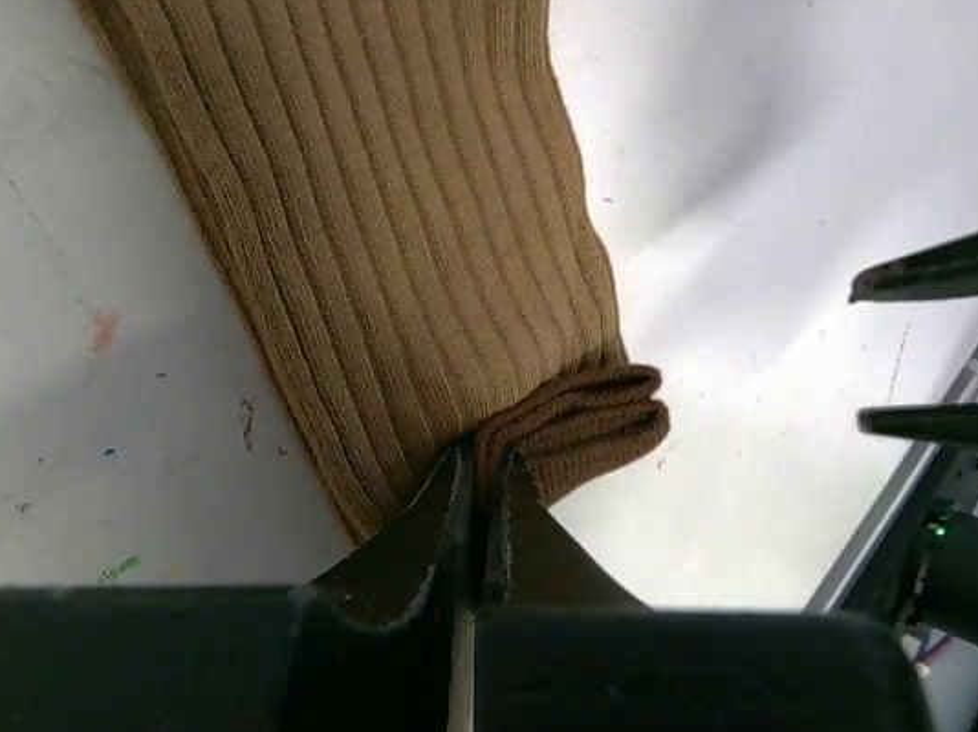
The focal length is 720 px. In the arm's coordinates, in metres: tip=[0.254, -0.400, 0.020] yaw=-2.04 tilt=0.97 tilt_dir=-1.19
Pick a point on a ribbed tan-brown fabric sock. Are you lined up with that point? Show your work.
Ribbed tan-brown fabric sock: pixel (348, 99)
Where the gripper would land if lowered straight down: (463, 452)
Offset right in the picture ≈ -0.029 m
Offset up in the picture ≈ 0.068 m
Picture right, in the arm's axes = (cos(yaw), sin(yaw)) = (cos(-2.04), sin(-2.04)) = (-0.452, -0.892)
Picture up, in the arm's axes = (-sin(yaw), cos(yaw)) = (0.892, -0.452)
Move = offset right × picture right + offset up × picture up = -0.029 × (-0.452, -0.892) + 0.068 × (0.892, -0.452) = (0.074, -0.005) m
New position = tip + move = (0.254, -0.400) + (0.074, -0.005) = (0.328, -0.405) m
Length of the move = √(0.074² + (-0.005)²) = 0.074 m
Lined up (within 0.02 m)? 0.074 ≥ 0.02, so no
